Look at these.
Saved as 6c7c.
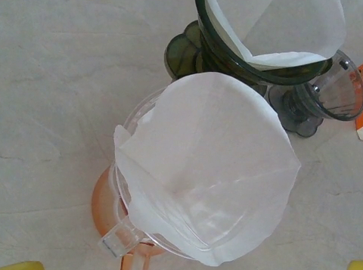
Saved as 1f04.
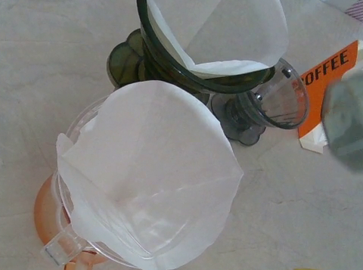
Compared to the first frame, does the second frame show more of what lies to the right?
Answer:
yes
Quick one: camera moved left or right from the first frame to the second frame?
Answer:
right
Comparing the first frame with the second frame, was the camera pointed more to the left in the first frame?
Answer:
yes
